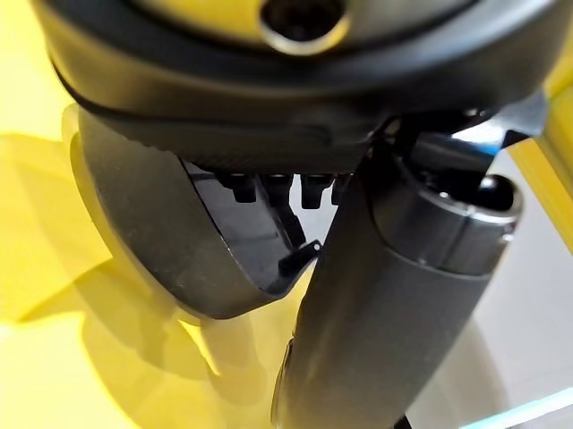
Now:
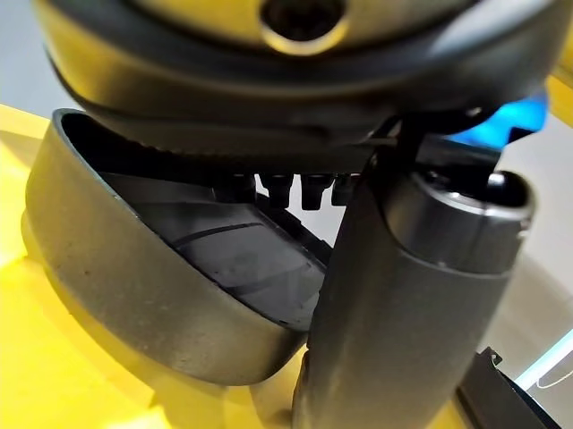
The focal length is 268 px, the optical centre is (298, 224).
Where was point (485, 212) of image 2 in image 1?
moved
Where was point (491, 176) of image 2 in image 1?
on the gripper
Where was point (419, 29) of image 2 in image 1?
on the gripper
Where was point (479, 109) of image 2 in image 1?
on the gripper
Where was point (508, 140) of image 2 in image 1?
on the gripper
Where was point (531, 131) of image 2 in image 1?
on the gripper
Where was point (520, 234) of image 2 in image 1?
on the gripper
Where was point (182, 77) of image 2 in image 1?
on the gripper
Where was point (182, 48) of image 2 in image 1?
on the gripper
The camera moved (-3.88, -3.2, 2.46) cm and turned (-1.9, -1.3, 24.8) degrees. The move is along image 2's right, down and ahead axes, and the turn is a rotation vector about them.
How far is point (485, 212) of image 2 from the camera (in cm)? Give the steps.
In image 1: it moved, so can't triangulate
Depth by eye ≈ 5.1 cm
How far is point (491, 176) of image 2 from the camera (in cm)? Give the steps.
In image 1: it moves with the camera, so can't triangulate
Depth by eye ≈ 5.7 cm
